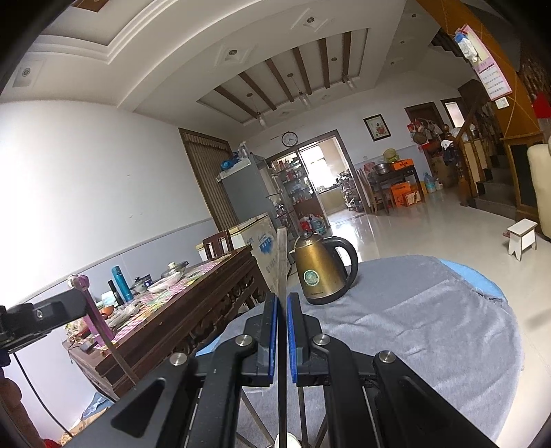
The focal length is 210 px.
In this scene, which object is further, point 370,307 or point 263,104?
point 263,104

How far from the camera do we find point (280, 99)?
3.32m

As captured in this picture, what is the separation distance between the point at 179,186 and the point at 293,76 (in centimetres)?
248.8

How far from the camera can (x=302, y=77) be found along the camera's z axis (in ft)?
8.75

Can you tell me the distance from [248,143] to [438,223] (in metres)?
4.20

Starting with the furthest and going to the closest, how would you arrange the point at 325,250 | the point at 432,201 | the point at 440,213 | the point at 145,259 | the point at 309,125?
the point at 309,125 → the point at 432,201 → the point at 440,213 → the point at 145,259 → the point at 325,250

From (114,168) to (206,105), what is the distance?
175.4cm

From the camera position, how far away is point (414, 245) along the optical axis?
200.7 cm

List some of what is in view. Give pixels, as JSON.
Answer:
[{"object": "long flat metal utensil handle", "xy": [282, 261]}]

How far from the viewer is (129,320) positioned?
0.55 metres

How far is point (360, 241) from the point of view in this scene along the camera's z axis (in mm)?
2950

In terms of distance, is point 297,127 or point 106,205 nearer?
point 106,205

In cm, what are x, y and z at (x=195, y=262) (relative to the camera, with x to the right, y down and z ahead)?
(-89.9, 20.5, 213.9)

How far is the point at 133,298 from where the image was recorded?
3.461 ft

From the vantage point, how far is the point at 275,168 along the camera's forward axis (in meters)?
4.72

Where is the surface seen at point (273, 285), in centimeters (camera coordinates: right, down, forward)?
(-6.3, 45.2, 225.8)

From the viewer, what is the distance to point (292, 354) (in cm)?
7.4

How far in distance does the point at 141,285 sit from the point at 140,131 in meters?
1.84
